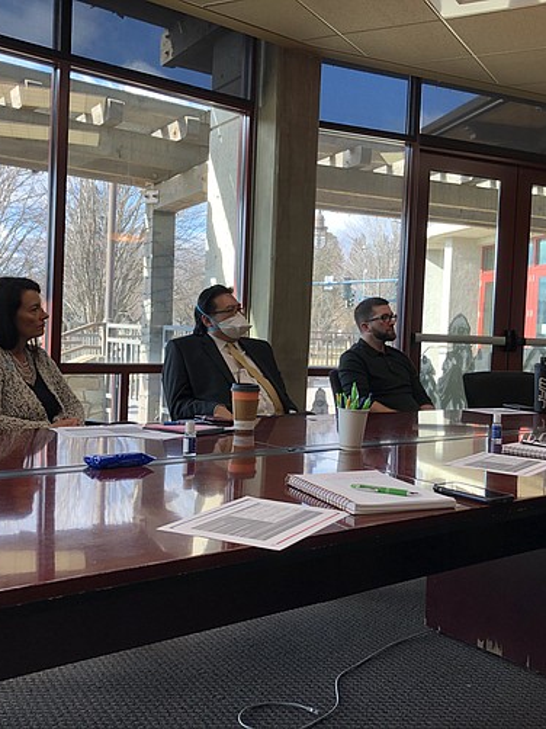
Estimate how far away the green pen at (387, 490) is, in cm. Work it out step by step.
Edges: (350, 486), (416, 494)
Real span across the view ≈ 13.6 cm
Span in pixels = sqrt((416 - 350)^2 + (494 - 486)^2) = 66 px
Focal length ≈ 760 px
Depth = focal length * real span / span in pixels = 760 * 13.6 / 66 = 156.6 cm
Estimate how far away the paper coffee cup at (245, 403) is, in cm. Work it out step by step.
Edges: (245, 383), (245, 430)
Real span across the view ≈ 14.9 cm
Span in pixels = 430 - 383 = 47 px
Depth = focal length * real span / span in pixels = 760 * 14.9 / 47 = 240.9 cm
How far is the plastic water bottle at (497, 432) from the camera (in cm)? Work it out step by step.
Edges: (496, 412), (496, 453)
Real span across the view ≈ 12.8 cm
Span in pixels = 453 - 412 = 41 px
Depth = focal length * real span / span in pixels = 760 * 12.8 / 41 = 237.3 cm
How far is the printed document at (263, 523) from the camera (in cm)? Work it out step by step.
Edges: (158, 529), (345, 513)
Real span across the view ≈ 32.9 cm
Span in pixels = sqrt((345 - 158)^2 + (529 - 513)^2) = 188 px
Depth = focal length * real span / span in pixels = 760 * 32.9 / 188 = 133.0 cm
